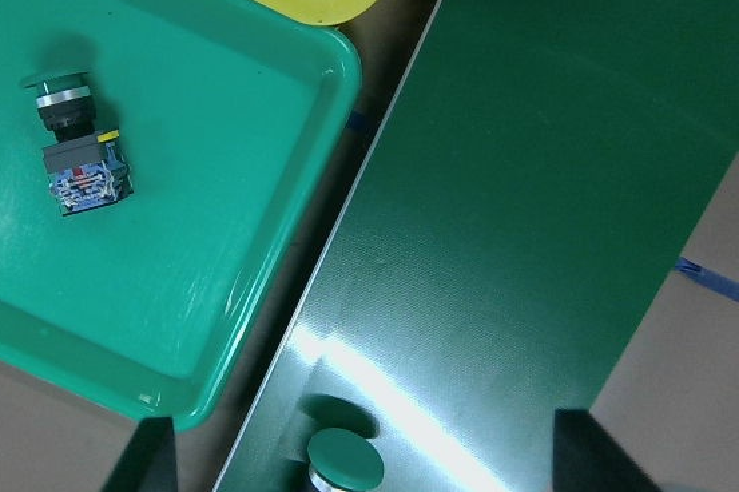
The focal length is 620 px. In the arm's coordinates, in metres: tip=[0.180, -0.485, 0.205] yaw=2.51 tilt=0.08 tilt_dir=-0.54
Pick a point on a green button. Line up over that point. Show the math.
Green button: at (342, 456)
Spot straight below the gripper: (361, 286)
Gap right in the image: about -0.010 m
Gap up in the image: about -0.083 m
Image right, in the arm's axes = (cos(yaw), sin(yaw)) = (cos(2.51), sin(2.51)) = (-0.807, 0.590)
Image up, in the arm's axes = (-sin(yaw), cos(yaw)) = (-0.590, -0.807)
Move = gap right * image right + gap up * image up = -0.010 * (-0.807, 0.590) + (-0.083) * (-0.590, -0.807) = (0.057, 0.061) m
Goal = tip + move = (0.180, -0.485) + (0.057, 0.061) = (0.237, -0.424) m
Length of the move = sqrt(0.057^2 + 0.061^2) = 0.083 m
Lined up before the move (within 0.02 m)? 0.083 >= 0.02, so no
